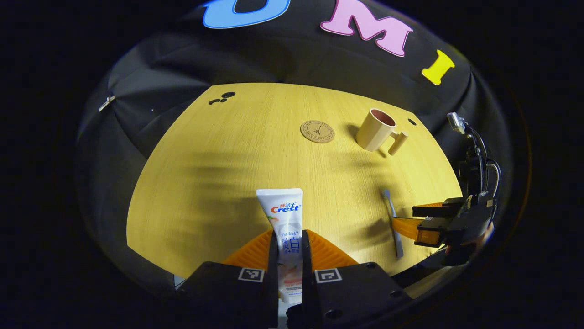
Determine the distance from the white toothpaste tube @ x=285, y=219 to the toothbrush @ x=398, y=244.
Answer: Approximately 278 mm.
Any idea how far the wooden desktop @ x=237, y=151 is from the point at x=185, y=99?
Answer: Approximately 531 mm.
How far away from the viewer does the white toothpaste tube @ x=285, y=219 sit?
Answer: Approximately 114 mm.
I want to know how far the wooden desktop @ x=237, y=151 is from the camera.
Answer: Approximately 311 mm.
